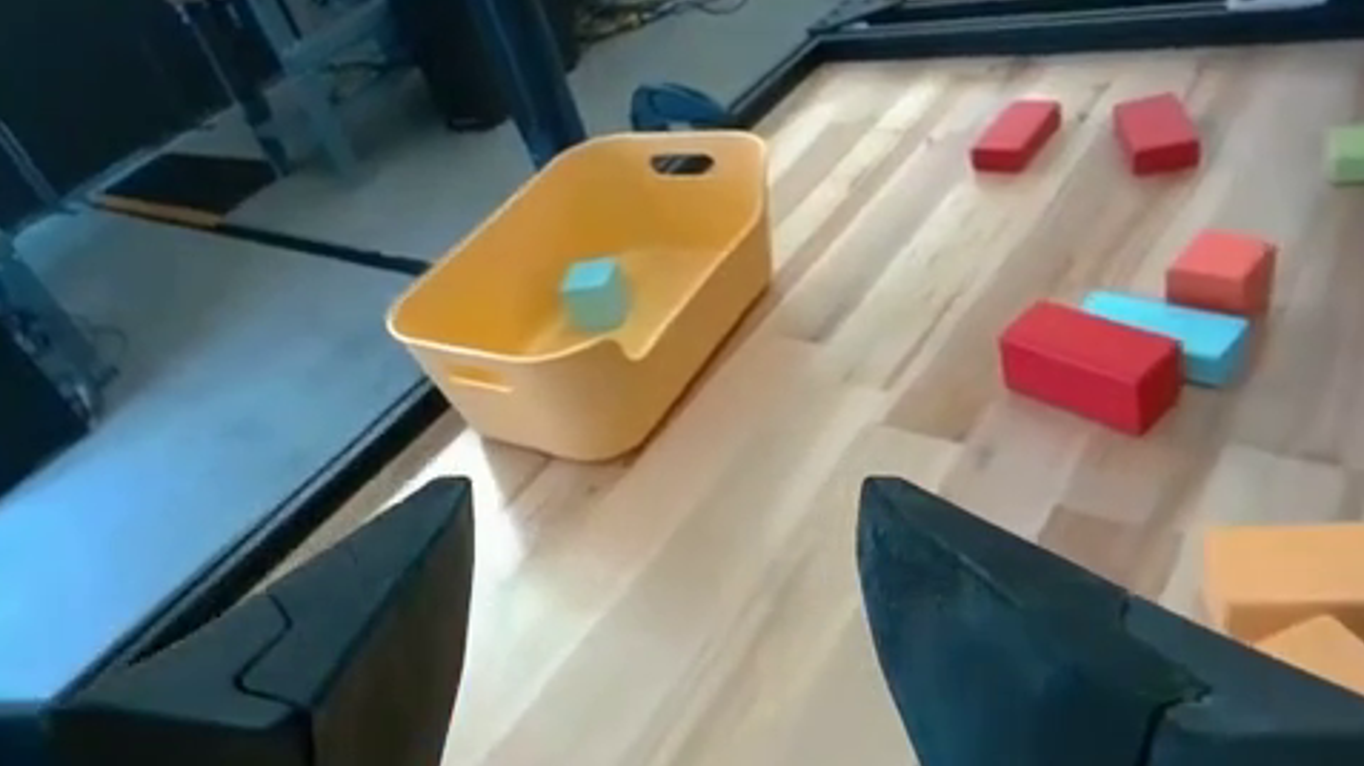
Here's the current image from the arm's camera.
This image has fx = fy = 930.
> To focus on the blue block at x=1211, y=335 instead of the teal cube at x=596, y=295, should a photographer set the lens nearer or farther?
(A) farther
(B) nearer
B
> To get the blue block at x=1211, y=335 more centred, should the arm rotate the camera a bit left?
(A) no
(B) yes
A
> Sweeping your eyes across the image from right to left, which do you reach first, the teal cube at x=596, y=295 or the blue block at x=1211, y=335?
(A) the blue block
(B) the teal cube
A
> Which way should the gripper drift, right or left, to steer clear of the orange-red block at x=1085, y=364?
(A) right
(B) left
B
> If the blue block at x=1211, y=335 were picked up and set down right beside the teal cube at x=596, y=295, would it have moved mostly away from the camera or toward the camera?
(A) toward the camera
(B) away from the camera
B
> Which edge should a side-to-side scan start from, left or right, if the orange-red block at x=1085, y=364 is meant to come ahead of the teal cube at x=596, y=295?
(A) left
(B) right
B
